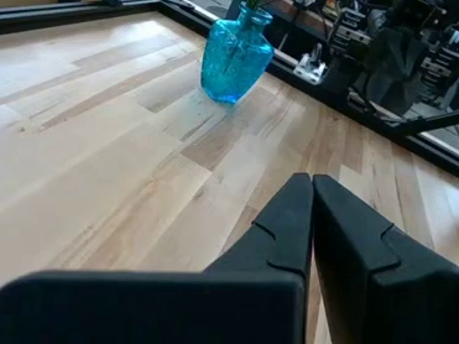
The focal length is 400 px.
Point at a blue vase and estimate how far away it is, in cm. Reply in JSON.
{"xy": [239, 51], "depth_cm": 49.8}
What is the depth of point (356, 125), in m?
0.719
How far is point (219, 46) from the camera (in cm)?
50.2
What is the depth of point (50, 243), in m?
0.251
